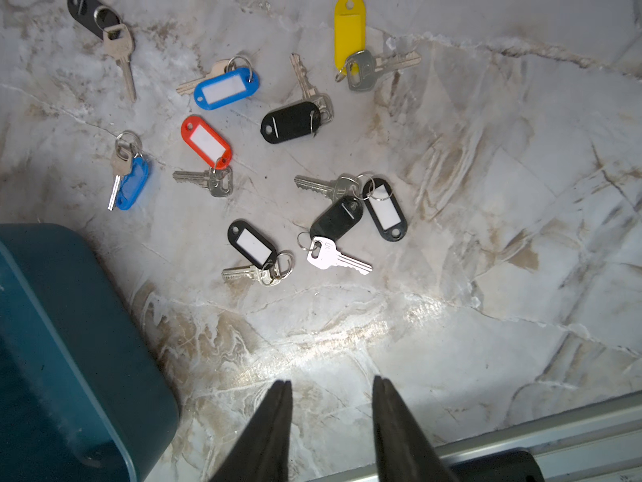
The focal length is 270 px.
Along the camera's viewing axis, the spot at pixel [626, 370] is 19 centimetres out.
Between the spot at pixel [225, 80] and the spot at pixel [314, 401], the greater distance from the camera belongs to the spot at pixel [314, 401].
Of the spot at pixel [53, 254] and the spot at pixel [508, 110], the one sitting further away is the spot at pixel [53, 254].
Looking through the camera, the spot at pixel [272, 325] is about 24 centimetres away.
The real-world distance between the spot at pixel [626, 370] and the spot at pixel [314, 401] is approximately 24 centimetres.
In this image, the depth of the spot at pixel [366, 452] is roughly 24 centimetres.
